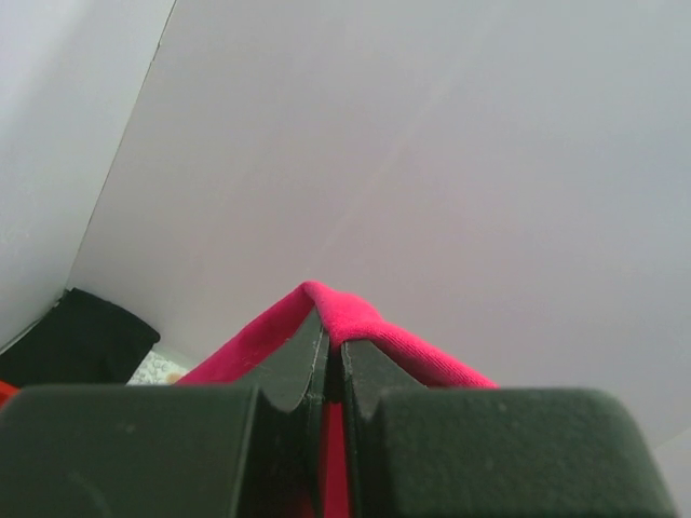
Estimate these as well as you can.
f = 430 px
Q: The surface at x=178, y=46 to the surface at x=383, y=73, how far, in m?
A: 0.310 m.
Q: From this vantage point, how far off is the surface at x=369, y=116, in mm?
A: 653 mm.
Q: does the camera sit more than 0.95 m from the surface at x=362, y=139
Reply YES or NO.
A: NO.
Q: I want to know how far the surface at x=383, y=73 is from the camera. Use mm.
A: 625 mm.
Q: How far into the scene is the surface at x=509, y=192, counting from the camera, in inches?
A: 27.0 in.
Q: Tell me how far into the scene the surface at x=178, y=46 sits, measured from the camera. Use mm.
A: 630 mm.
